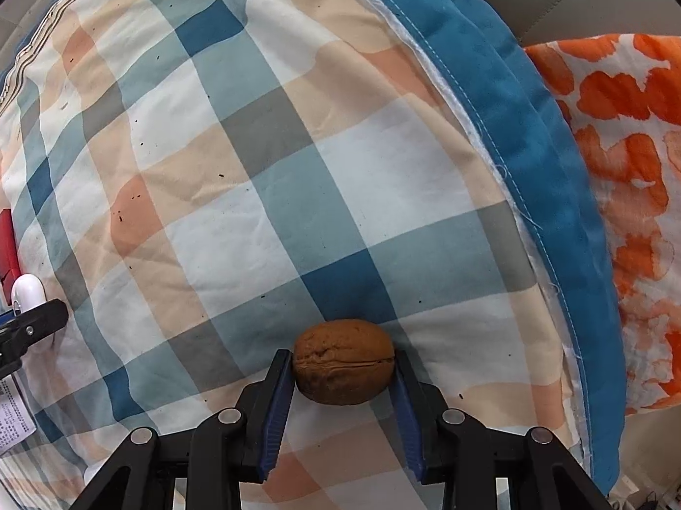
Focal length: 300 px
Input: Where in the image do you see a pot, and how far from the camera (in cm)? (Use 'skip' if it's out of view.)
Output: skip
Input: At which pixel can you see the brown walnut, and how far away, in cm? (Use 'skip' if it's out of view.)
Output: (343, 362), 10.2 cm
